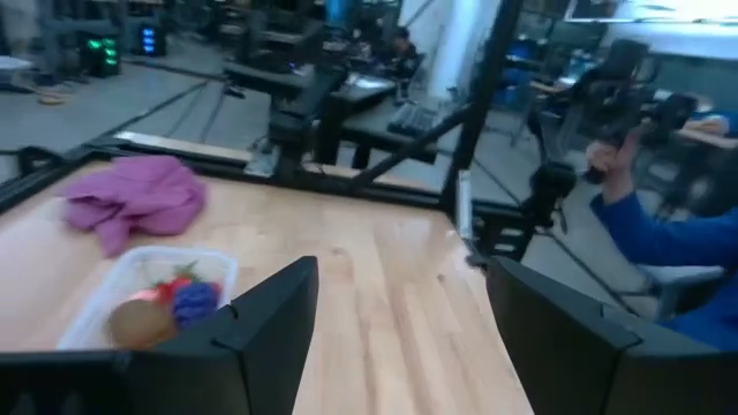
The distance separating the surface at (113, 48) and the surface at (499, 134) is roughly 4.57 meters.
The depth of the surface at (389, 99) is 1.39 meters.
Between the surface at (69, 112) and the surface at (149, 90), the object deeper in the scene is the surface at (149, 90).
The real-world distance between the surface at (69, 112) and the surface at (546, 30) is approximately 4.92 meters.
